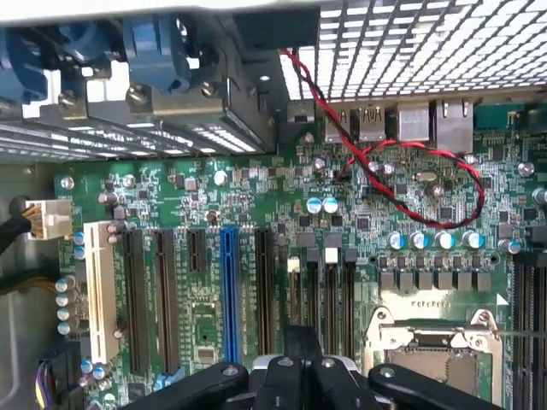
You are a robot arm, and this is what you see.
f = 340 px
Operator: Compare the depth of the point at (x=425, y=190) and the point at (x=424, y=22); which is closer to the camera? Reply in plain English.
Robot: The point at (x=424, y=22) is in front.
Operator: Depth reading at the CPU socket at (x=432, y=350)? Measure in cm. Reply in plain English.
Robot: Approximately 19.3 cm.
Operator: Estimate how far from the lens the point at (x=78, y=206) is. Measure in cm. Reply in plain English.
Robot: That's 21.4 cm.
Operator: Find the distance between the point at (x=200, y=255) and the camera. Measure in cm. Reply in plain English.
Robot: 19.9 cm, roughly.
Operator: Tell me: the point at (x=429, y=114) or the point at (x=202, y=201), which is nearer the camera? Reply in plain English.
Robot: Going with the point at (x=429, y=114).
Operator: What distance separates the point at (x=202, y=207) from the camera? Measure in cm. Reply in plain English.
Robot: 20.6 cm.
